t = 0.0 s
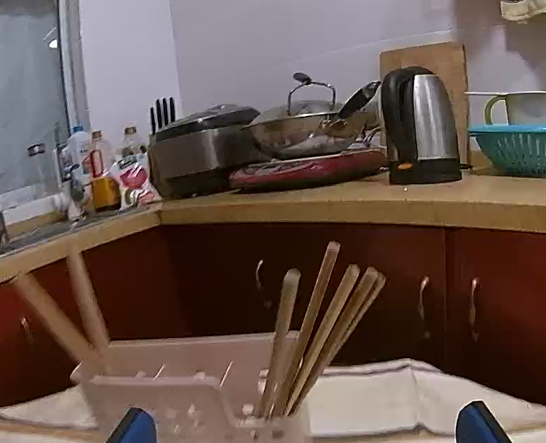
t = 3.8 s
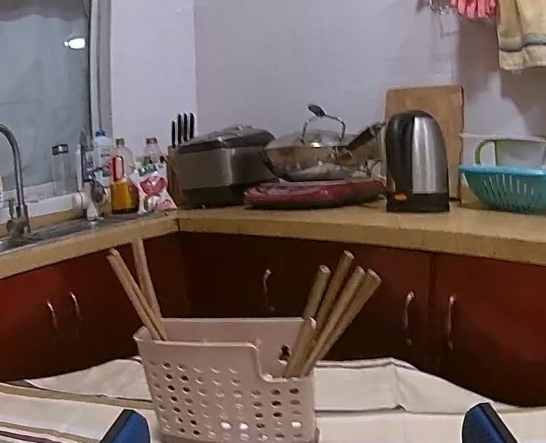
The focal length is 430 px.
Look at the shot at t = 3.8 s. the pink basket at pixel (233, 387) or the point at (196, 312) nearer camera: the pink basket at pixel (233, 387)
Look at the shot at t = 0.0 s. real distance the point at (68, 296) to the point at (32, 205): 62.1cm
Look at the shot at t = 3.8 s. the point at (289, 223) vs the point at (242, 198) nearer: the point at (289, 223)
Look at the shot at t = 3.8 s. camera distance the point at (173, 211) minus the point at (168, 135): -28.0cm
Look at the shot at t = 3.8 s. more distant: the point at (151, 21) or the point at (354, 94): the point at (151, 21)
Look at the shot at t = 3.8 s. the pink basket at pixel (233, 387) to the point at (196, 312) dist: 81.5cm
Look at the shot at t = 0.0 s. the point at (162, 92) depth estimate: 171.8cm
